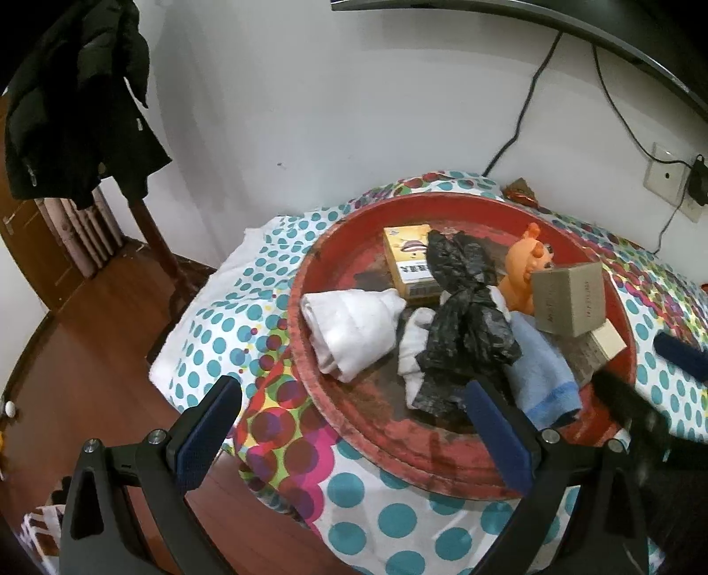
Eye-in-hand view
[INFO] lens-to-dotted bedspread @ 398,513 distance (centimeters): 13.1
[INFO] lens-to-tan carton @ 571,304 distance (centimeters): 13.0
[INFO] lens-to-crumpled black bag @ 465,319 distance (centimeters): 14.9
[INFO] lens-to-orange toy @ 526,265 distance (centimeters): 18.3
